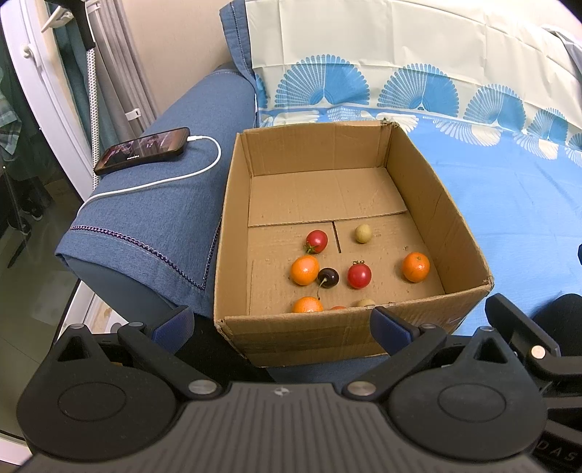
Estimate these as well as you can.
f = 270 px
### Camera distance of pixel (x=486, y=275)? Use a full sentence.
The range from the camera to pixel (x=486, y=275) is 22.2 cm.

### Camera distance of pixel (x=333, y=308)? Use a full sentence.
The range from the camera to pixel (x=333, y=308) is 32.5 cm.

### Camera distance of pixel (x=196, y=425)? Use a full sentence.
The range from the camera to pixel (x=196, y=425) is 4.6 cm.

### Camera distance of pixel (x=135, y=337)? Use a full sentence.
The range from the camera to pixel (x=135, y=337) is 8.0 cm.

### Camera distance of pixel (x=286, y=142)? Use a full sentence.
The range from the camera to pixel (x=286, y=142) is 45.8 cm.

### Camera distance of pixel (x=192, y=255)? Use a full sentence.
The range from the camera to pixel (x=192, y=255) is 33.6 cm.

